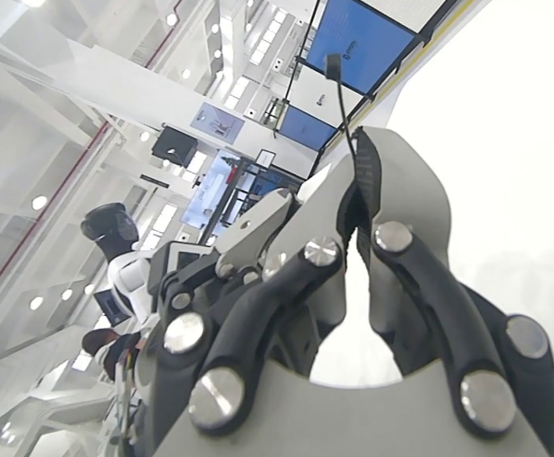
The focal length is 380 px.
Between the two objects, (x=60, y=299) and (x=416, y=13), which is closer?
(x=416, y=13)

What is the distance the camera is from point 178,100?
446.9 centimetres

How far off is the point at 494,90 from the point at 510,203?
15.1 cm

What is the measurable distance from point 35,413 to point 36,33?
16.889 feet

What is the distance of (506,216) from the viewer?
0.771ft

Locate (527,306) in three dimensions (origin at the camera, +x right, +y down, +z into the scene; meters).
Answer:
(0.151, 0.048, 0.194)

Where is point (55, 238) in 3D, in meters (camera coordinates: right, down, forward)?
(-3.279, 0.040, 6.546)

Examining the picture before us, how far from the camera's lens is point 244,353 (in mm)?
75

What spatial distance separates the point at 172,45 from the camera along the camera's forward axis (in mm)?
5912

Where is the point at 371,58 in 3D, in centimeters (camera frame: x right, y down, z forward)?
(96.0, -171.7, 319.7)

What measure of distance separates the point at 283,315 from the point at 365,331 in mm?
350

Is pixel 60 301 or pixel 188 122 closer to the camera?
pixel 188 122

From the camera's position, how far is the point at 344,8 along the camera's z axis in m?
2.777

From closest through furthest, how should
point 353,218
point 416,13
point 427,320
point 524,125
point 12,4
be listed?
point 427,320, point 353,218, point 524,125, point 416,13, point 12,4

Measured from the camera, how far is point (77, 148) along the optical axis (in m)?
6.277

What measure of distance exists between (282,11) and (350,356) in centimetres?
674.6

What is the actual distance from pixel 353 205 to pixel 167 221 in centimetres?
675.1

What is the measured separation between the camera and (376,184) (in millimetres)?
105

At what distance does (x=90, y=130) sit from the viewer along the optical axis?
624.1 cm

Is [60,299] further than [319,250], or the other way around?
[60,299]

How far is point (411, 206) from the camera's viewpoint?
97mm

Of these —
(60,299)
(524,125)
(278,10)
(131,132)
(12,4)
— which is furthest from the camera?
(60,299)

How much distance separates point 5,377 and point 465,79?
26.152 ft
